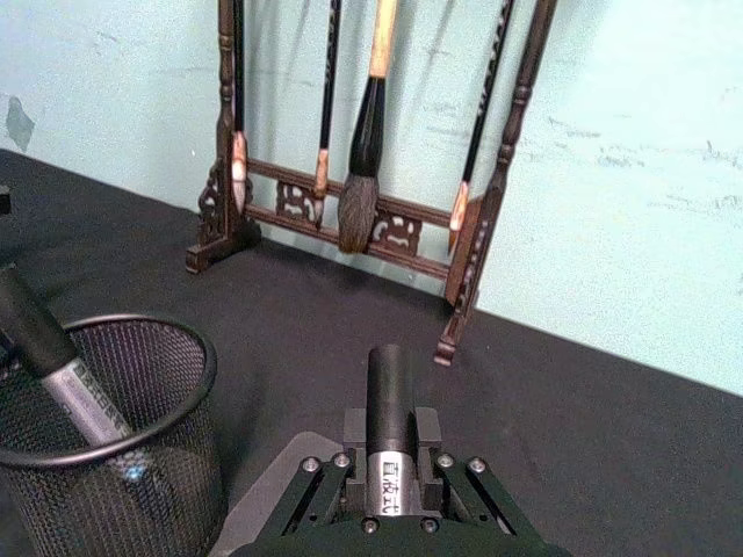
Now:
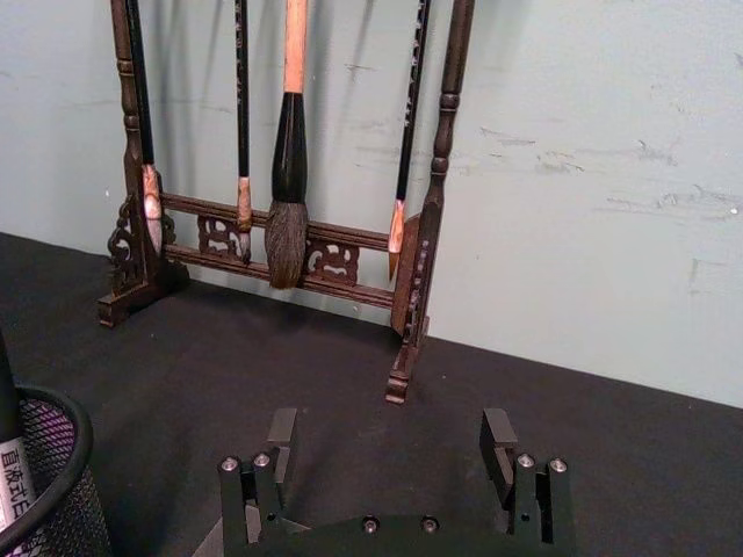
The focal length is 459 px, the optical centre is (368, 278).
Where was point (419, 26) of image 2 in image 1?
[501, 22]
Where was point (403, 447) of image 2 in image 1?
[447, 403]
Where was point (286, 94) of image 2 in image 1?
[370, 77]
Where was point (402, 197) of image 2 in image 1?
[467, 179]
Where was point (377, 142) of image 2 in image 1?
[448, 124]
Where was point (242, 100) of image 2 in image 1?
[329, 80]
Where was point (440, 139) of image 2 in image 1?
[509, 129]
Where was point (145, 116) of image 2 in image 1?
[240, 88]
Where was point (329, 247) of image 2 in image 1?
[394, 220]
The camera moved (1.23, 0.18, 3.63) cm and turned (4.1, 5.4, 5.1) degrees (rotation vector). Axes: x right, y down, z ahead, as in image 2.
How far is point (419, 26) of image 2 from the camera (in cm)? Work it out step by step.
Same point in image 1: (501, 22)
Lens distortion: small
Without the rotation = (501, 22) rotated by (-4.1, -5.4, -5.1) degrees = (431, 60)
Shift in y = 60 - 26 = 34 px
Pixels from centre = 60 - 278 = -218 px
Depth = (focal length · move down - pixels from centre · move ahead) / shift = (459 · 0.18 - (-218) · 3.63) / 34 = (82.62 - (-791.34)) / 34 = 873.96 / 34 = 25.7 cm
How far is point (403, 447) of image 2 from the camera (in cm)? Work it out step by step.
Same point in image 1: (447, 403)
Lens distortion: small
Without the rotation = (447, 403) rotated by (-4.1, -5.4, -5.1) degrees = (417, 431)
Shift in y = 431 - 447 = -16 px
Pixels from centre = 431 - 278 = 153 px
Depth = (focal length · move down - pixels from centre · move ahead) / shift = (459 · 0.18 - 153 · 3.63) / (-16) = (82.62 - 555.39) / (-16) = -472.77 / (-16) = 29.5 cm
